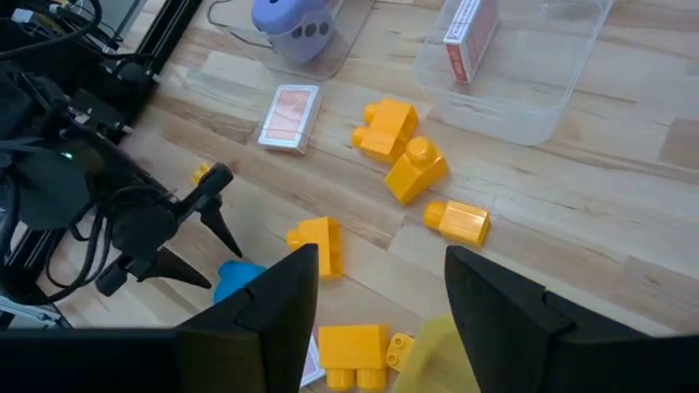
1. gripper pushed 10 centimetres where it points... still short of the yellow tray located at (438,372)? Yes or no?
yes
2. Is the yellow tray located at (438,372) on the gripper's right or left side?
right
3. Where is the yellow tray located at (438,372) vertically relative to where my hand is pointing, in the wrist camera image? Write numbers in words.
down by twenty-one centimetres
